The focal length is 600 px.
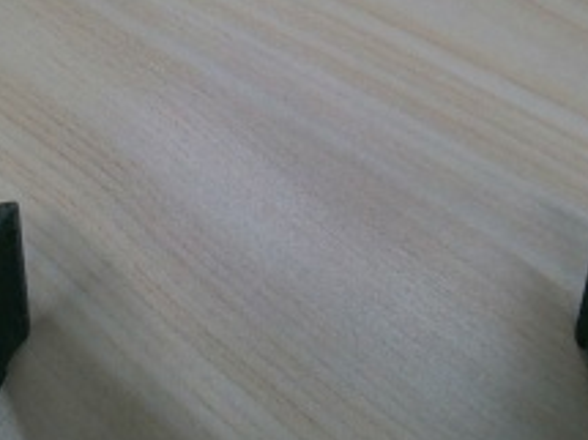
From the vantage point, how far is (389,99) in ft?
0.400

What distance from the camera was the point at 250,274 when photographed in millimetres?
105

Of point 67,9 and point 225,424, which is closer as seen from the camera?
point 225,424

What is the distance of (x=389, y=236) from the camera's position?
0.110 metres

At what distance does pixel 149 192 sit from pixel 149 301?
2.1 centimetres

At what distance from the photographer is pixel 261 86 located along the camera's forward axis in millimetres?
121

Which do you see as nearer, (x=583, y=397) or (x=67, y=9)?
(x=583, y=397)

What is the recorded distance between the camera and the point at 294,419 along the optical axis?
3.77 inches

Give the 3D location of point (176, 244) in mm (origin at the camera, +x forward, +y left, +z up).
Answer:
(106, 21, -4)

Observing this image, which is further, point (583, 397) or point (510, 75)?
point (510, 75)

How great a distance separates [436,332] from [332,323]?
17mm

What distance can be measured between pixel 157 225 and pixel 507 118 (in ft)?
0.238

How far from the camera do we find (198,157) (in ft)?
0.372

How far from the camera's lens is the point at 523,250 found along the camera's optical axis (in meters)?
0.111

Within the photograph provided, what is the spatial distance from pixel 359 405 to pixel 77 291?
51mm

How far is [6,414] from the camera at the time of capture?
0.303 feet

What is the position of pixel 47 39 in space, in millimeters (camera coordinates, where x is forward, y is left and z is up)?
(122, 53, 39)

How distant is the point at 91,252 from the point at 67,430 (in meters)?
0.030

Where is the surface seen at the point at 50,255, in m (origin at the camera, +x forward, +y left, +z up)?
(0.103, 0.043, -0.006)

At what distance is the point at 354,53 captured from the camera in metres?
0.126
